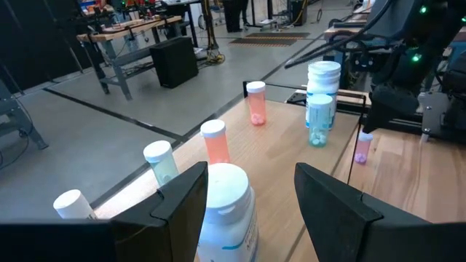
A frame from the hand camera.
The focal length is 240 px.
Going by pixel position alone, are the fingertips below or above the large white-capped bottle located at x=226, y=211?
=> above
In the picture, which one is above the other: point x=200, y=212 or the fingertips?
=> the fingertips
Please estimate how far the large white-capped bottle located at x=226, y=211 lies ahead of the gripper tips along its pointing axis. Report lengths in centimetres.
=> approximately 1.3cm
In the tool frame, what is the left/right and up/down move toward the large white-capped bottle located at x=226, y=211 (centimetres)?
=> left 1.5cm, down 3.2cm
